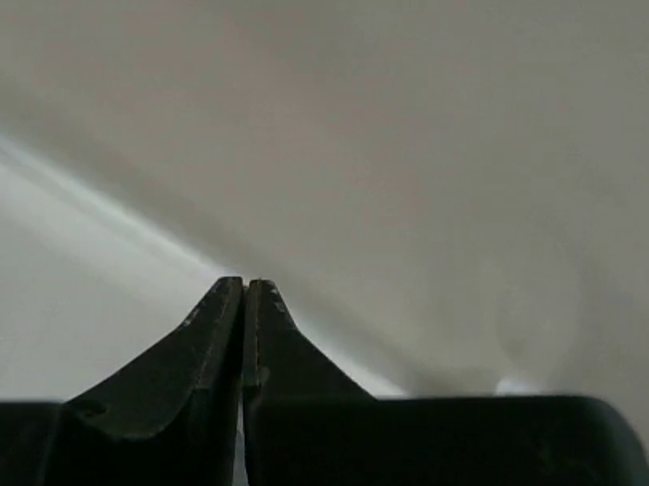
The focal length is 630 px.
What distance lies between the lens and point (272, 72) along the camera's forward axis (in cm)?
42.1

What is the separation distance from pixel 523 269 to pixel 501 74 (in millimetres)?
228

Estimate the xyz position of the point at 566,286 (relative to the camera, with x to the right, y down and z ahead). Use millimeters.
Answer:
(224, 41, 604)

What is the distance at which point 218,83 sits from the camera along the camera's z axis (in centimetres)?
43.2

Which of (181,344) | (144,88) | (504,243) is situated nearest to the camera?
(181,344)

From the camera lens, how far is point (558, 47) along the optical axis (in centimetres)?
39.3

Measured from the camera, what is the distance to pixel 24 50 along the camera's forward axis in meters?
0.419

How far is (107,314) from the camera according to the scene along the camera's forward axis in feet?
1.756

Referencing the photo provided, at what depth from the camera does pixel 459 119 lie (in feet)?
1.456

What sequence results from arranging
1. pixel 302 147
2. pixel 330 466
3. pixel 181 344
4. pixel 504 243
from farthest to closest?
pixel 504 243, pixel 302 147, pixel 181 344, pixel 330 466

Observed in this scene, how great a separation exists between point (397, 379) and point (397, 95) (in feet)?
1.531

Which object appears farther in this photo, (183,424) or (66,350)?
(66,350)

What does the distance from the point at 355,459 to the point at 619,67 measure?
1.414ft

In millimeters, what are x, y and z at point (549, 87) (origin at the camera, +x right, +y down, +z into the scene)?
(145, -102, 417)

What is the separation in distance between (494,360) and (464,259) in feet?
0.691

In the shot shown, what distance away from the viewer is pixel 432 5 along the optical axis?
1.228ft

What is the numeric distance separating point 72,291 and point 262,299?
443mm

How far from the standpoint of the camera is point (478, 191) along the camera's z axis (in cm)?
50.4

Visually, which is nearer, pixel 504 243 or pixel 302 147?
pixel 302 147

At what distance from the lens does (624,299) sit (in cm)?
61.3

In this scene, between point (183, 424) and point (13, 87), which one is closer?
point (183, 424)

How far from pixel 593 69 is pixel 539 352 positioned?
0.391 metres

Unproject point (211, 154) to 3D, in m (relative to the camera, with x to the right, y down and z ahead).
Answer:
(-0.090, -0.071, 0.491)
